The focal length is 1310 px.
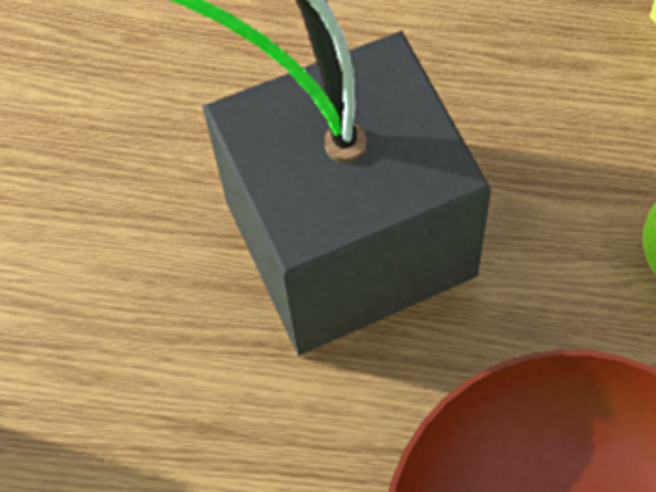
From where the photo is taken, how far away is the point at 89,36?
2.611ft

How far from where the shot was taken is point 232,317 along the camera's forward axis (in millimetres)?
718

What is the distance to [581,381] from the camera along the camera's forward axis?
2.166 feet

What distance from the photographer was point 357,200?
620 mm

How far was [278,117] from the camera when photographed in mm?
640

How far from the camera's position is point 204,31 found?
79.5cm
